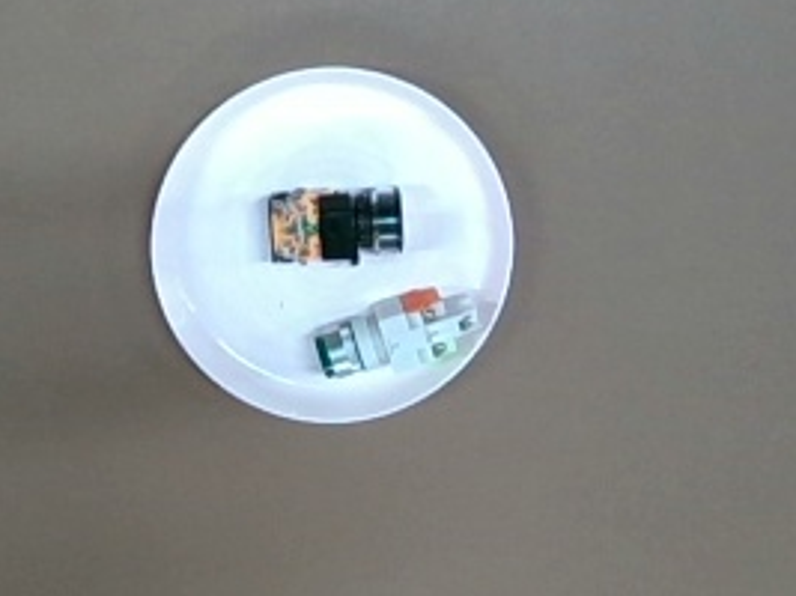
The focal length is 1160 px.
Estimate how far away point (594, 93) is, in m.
0.591
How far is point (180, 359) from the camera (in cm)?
62.1
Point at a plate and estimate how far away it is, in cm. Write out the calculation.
Pixel: (332, 126)
Edges: (150, 245), (511, 245)
Span in pixels = 511 - 150 = 361 px
Physical span ~ 18.6 cm
Distance = focal length * physical span / span in pixels = 1160 * 18.6 / 361 = 59.8 cm
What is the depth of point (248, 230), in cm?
59.8
